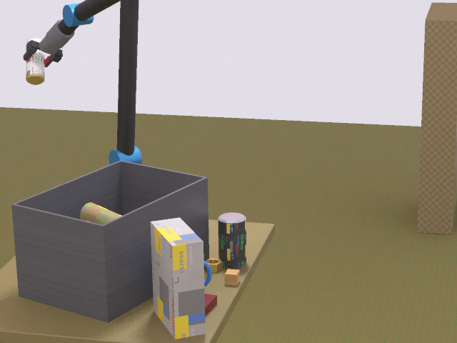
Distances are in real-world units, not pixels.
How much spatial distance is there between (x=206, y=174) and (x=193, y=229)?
350.2 centimetres

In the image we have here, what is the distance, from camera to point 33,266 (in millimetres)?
2547

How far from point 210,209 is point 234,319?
1.261m

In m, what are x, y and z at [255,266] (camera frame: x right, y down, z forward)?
(0.067, 0.230, 2.805)

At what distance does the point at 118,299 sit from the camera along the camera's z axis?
247.9 cm

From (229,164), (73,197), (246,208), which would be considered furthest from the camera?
(229,164)

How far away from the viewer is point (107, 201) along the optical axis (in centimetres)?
280.7

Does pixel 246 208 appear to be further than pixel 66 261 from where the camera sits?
Yes

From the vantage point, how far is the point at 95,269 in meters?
2.442

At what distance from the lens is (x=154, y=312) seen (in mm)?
2509

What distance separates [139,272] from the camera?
8.299 feet

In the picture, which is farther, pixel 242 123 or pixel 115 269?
pixel 242 123

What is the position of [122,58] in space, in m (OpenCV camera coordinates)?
(-0.264, -0.281, 2.870)

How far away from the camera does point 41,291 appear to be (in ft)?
8.379

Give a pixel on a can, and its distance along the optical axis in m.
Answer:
(232, 240), 2.707 m

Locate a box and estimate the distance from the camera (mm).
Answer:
(178, 277), 2342 mm

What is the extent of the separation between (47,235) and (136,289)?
22.6 centimetres

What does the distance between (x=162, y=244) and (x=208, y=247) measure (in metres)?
0.375

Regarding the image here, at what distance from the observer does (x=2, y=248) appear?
204.78 inches
